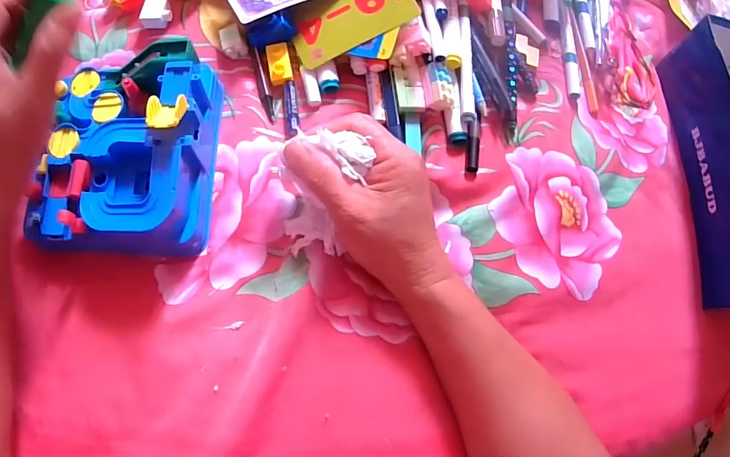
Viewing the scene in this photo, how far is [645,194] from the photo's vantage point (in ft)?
1.103

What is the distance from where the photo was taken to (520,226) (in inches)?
12.29

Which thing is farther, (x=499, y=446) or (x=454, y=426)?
(x=454, y=426)

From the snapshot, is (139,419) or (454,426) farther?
(454,426)

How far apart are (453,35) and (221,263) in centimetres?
23.9

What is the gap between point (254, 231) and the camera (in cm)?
29.2

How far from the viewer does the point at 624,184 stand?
33.7 centimetres

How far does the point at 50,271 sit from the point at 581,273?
38.6 centimetres

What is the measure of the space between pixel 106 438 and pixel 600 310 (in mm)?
365

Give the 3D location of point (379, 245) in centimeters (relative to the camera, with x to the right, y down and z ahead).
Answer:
(0.9, 1.0, 25.6)

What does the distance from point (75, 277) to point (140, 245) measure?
0.059m

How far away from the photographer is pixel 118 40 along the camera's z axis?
0.311m

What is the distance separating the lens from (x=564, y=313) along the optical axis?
1.006ft

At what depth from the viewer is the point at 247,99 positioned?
311 mm

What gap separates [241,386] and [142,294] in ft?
0.297

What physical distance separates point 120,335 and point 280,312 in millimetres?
109

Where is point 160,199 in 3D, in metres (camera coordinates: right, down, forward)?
(-0.114, -0.017, 0.235)

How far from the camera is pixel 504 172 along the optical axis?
32.1cm

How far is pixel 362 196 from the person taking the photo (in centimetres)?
25.3

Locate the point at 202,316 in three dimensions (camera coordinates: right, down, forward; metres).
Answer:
(-0.103, 0.056, 0.271)
